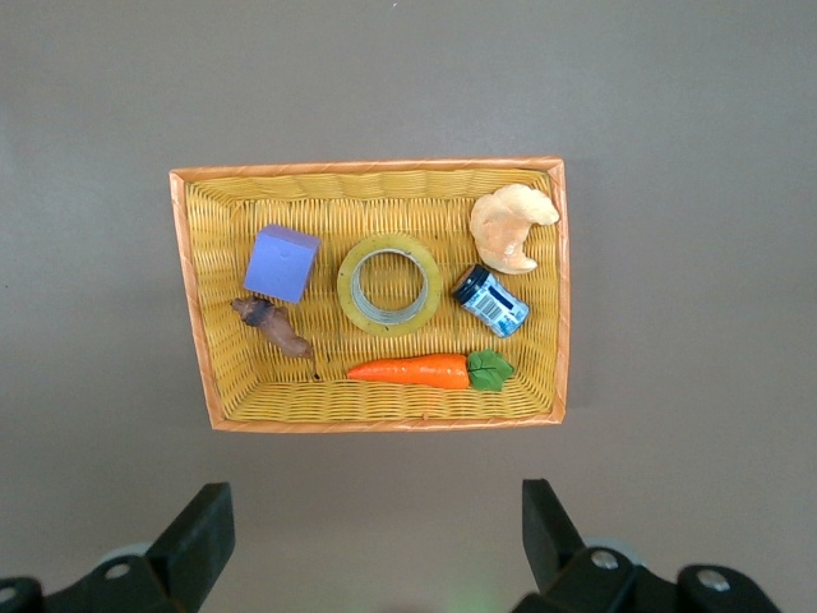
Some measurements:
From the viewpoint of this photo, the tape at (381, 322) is 533 mm away.
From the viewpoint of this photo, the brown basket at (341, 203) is 548 mm away.
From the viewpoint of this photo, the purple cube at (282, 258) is 503 mm away.
